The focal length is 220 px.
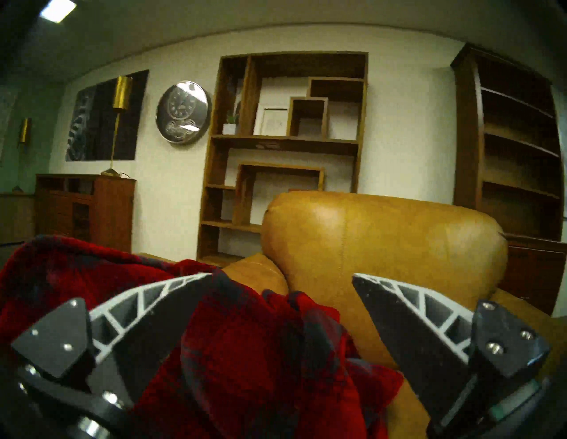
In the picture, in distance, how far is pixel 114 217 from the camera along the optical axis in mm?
1900

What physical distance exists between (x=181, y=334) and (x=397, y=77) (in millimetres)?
2055

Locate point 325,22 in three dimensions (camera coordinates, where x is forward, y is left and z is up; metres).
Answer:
(1.588, -0.377, 1.681)

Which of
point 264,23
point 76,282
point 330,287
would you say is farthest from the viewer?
point 264,23

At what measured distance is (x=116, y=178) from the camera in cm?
186.3

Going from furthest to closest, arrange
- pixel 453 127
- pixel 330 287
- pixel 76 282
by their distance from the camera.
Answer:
pixel 453 127, pixel 330 287, pixel 76 282

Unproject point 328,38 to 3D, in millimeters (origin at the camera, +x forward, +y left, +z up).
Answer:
(1610, -391, 1514)

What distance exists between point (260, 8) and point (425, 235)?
2114 mm

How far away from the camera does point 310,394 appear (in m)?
0.130

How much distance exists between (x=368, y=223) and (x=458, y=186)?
1.275 meters

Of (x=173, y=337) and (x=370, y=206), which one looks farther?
(x=370, y=206)

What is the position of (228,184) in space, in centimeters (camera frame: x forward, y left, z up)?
(185.6, 46.5, 29.3)

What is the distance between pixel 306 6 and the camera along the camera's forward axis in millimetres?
1447

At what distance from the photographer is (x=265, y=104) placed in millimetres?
1744

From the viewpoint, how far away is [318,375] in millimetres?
137

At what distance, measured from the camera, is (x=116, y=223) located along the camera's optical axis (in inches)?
76.18

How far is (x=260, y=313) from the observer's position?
224mm

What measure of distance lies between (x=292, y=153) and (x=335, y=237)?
1.230 m

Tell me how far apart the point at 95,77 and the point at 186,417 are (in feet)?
12.690

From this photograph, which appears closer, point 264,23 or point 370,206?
point 370,206

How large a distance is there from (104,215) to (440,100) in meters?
3.028

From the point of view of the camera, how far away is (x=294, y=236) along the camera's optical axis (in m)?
0.658
